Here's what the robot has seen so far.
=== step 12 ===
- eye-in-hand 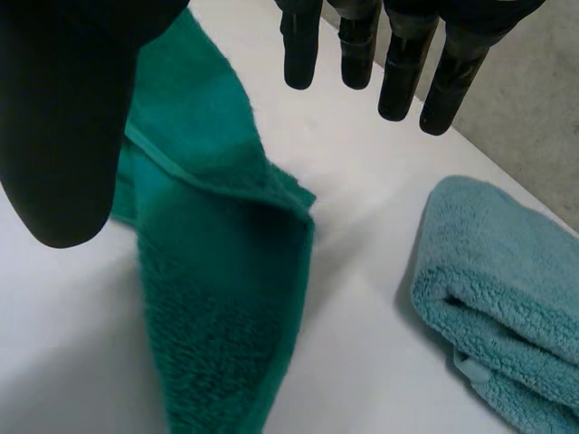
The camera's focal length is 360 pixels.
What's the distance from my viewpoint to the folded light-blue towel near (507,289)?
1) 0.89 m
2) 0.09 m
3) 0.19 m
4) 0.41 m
3)

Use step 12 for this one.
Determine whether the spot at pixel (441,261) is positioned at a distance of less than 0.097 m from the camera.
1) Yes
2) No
2)

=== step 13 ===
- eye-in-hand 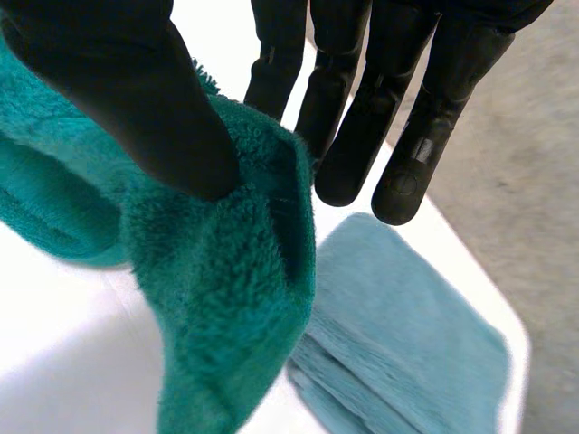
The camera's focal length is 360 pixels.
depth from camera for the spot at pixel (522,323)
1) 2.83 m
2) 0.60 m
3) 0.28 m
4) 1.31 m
2)

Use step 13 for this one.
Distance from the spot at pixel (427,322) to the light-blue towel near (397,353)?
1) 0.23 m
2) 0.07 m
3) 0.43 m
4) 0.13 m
2)

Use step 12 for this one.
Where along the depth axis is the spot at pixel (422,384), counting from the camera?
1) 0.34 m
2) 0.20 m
2)

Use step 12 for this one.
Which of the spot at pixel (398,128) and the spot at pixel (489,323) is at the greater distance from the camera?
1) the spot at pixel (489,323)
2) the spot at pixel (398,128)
2)

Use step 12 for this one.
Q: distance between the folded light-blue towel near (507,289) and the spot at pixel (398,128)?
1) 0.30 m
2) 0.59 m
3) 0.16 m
1)

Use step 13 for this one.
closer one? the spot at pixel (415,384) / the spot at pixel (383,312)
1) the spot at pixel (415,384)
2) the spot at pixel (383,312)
1)

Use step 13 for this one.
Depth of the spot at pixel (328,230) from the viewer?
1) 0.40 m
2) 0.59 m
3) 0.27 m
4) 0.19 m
1)

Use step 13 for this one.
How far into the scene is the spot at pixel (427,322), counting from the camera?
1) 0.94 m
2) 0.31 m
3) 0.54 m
2)

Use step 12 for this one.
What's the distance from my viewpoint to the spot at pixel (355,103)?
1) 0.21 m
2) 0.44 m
2)

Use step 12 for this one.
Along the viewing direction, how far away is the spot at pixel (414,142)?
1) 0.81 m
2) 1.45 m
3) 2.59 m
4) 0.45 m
4)

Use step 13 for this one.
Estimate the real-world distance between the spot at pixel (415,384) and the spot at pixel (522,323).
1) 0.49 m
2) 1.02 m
1)

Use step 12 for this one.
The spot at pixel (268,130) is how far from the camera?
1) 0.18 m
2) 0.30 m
2)

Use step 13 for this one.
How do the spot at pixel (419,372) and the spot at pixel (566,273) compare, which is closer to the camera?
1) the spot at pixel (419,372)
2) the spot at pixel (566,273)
1)

